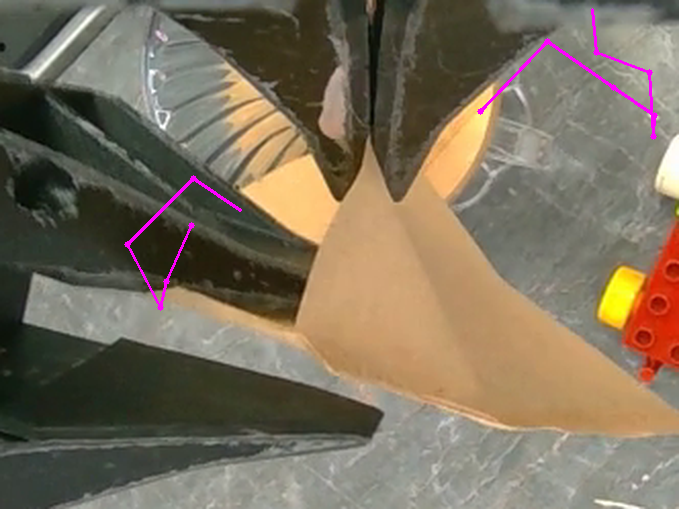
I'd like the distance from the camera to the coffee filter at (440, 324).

14.4 cm

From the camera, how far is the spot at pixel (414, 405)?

47.0 cm

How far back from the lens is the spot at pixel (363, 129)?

11.3 cm

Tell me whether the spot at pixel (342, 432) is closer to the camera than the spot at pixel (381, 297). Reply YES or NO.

NO

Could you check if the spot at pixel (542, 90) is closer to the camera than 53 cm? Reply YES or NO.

YES

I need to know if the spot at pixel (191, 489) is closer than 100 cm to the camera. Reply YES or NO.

YES

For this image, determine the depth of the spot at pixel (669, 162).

37.3 cm

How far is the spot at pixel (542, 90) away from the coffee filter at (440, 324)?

29.8 cm

